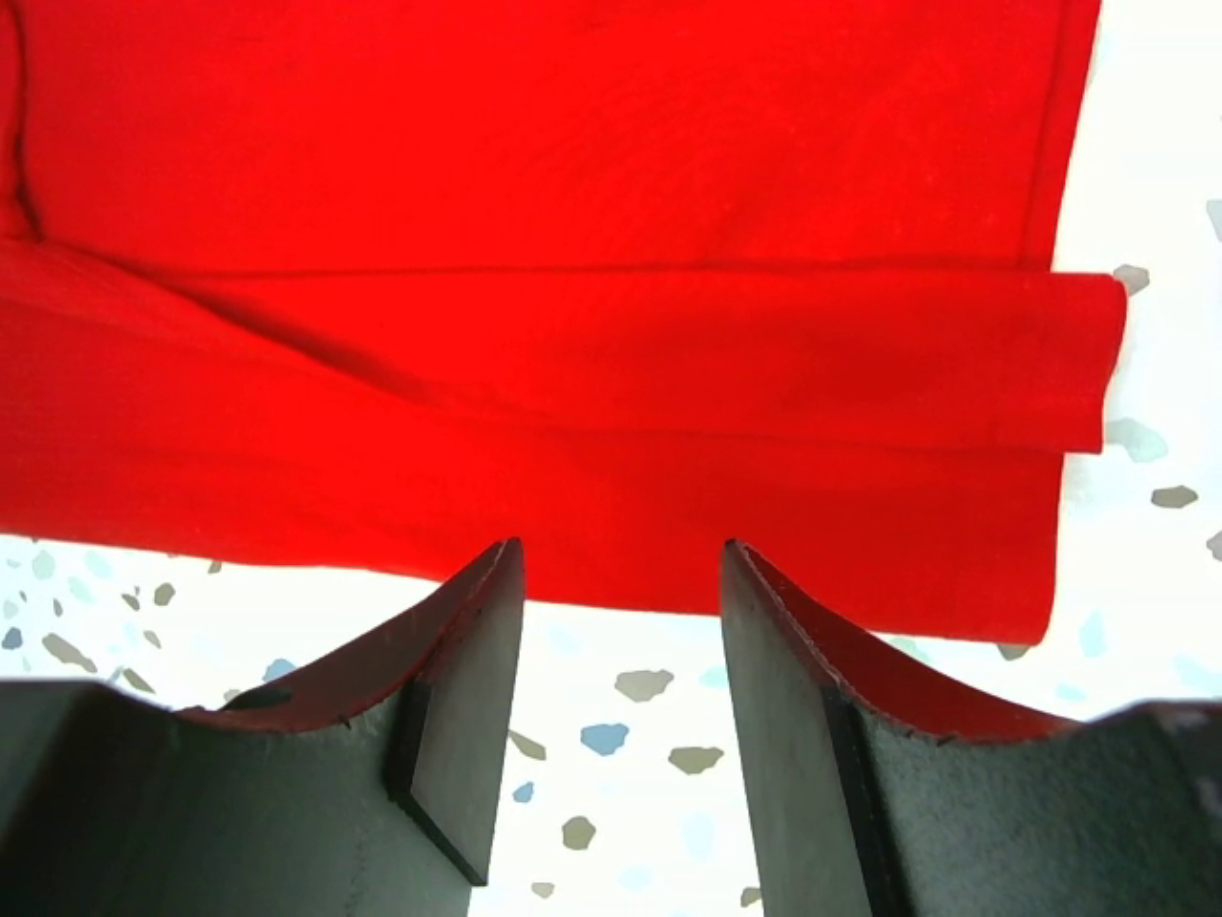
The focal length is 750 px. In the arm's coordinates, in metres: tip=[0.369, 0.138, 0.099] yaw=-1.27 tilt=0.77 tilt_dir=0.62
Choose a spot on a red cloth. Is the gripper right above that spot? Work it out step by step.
Red cloth: at (379, 285)
Where the gripper would land: (703, 489)
Gap right in the image ≈ -0.108 m
Gap up in the image ≈ 0.063 m
Image right, in the arm's axes = (cos(yaw), sin(yaw)) = (cos(-1.27), sin(-1.27)) = (0.296, -0.955)
Image up, in the arm's axes = (-sin(yaw), cos(yaw)) = (0.955, 0.296)
Move = gap right × image right + gap up × image up = -0.108 × (0.296, -0.955) + 0.063 × (0.955, 0.296) = (0.028, 0.122) m
Target = tip + move = (0.369, 0.138) + (0.028, 0.122) = (0.397, 0.260) m
Distance to move = √(0.028² + 0.122²) = 0.125 m
Lined up (within 0.02 m)? 0.125 ≥ 0.02, so no
